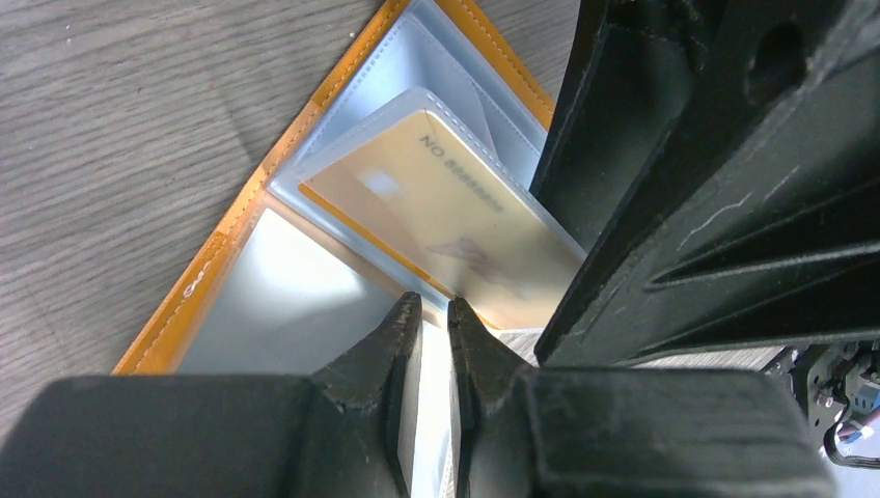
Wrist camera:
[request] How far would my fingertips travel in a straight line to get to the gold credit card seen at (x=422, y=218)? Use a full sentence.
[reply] The Euclidean distance from the gripper fingertips to the gold credit card seen at (x=422, y=218) is 4.5 cm.
